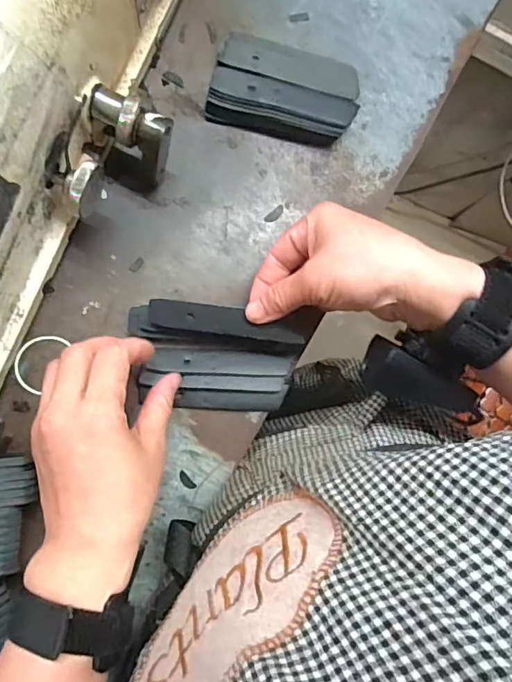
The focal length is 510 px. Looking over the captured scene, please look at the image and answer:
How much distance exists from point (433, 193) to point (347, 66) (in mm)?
822

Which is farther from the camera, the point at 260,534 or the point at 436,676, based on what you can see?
the point at 260,534

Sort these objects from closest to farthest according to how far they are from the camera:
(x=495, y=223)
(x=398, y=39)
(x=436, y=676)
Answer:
1. (x=436, y=676)
2. (x=398, y=39)
3. (x=495, y=223)

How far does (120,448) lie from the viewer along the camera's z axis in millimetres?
267

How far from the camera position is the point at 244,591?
0.215 m

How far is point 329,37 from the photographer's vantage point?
38.6 cm

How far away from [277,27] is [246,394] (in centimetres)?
27.5

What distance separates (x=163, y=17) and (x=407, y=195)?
92.7cm

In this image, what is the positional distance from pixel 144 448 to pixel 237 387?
9.7cm

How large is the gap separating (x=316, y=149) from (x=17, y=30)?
0.211m

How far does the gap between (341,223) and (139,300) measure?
0.153 m

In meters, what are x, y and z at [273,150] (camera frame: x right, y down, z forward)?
(0.013, -0.142, 0.379)

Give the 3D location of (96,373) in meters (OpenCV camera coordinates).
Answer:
(-0.088, 0.018, 0.283)

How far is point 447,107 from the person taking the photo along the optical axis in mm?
878

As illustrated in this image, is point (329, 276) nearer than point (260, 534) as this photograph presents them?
No

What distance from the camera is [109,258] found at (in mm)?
364

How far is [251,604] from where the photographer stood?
205 millimetres

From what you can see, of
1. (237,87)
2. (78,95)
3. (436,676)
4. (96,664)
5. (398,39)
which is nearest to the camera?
(436,676)

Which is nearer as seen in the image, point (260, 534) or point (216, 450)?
point (260, 534)

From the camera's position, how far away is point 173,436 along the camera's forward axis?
36.2 centimetres

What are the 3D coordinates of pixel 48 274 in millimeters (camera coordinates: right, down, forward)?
(-141, -46, 347)

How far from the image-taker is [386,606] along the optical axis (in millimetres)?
163

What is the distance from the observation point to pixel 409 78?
39.3cm
